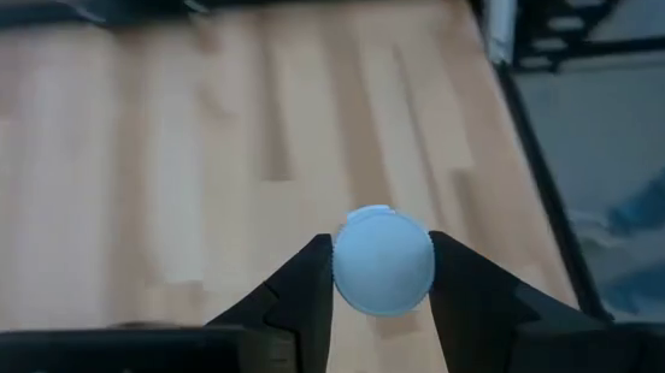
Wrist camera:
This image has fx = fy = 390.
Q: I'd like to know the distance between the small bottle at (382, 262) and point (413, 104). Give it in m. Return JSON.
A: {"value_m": 0.335}
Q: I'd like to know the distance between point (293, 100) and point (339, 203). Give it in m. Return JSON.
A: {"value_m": 0.121}
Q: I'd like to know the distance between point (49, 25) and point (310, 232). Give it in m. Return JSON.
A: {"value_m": 0.372}
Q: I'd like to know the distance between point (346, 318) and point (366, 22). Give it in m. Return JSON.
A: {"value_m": 0.321}
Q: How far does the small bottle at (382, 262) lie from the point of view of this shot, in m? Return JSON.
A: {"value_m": 0.094}
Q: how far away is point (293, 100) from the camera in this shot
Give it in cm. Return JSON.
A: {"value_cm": 40.1}
